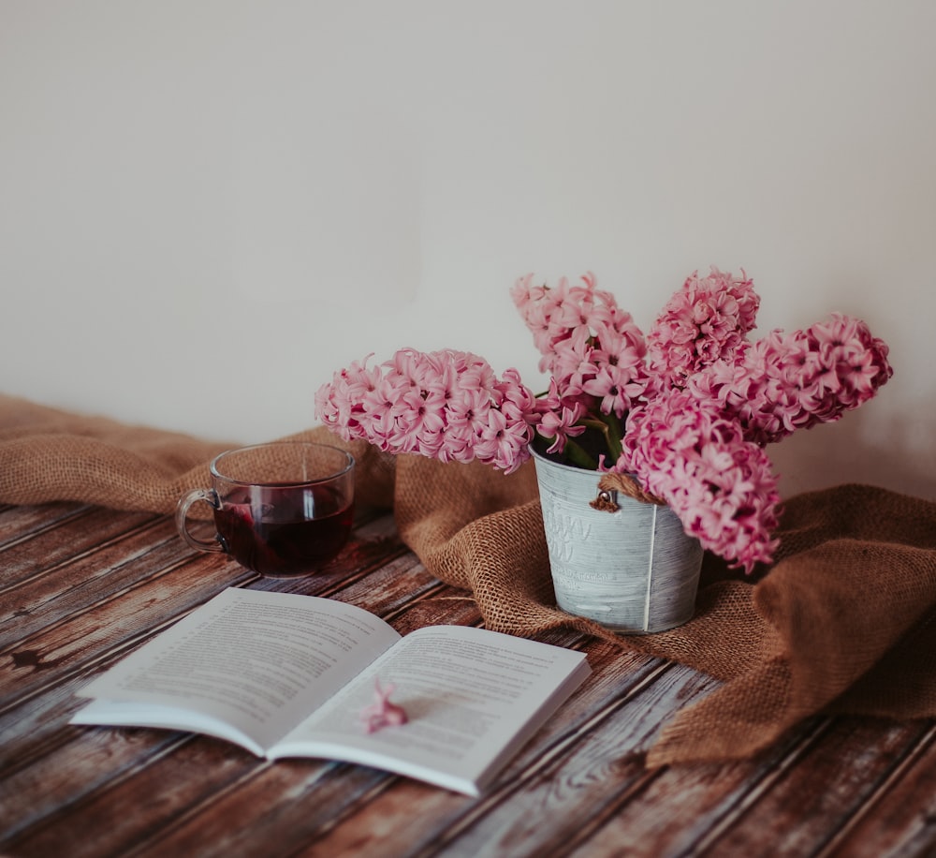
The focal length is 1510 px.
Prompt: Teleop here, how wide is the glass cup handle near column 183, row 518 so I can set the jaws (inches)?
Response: 1.2 in or so.

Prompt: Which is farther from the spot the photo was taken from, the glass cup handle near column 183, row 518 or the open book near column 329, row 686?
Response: The glass cup handle is the farther one.

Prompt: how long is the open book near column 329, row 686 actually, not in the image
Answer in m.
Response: It measures roughly 0.271 m.

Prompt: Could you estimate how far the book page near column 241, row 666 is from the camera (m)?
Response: Roughly 0.871 m from the viewpoint.

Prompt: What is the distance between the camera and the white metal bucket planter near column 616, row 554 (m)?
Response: Somewhere near 0.909 m.

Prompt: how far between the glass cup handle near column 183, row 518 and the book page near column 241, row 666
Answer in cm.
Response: approx 18.5 cm

